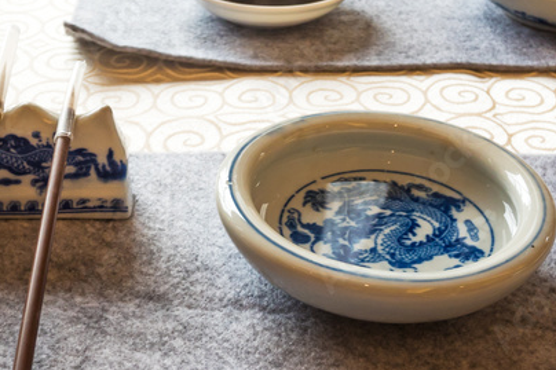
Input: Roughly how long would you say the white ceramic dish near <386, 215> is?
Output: Approx. 4.6 inches.
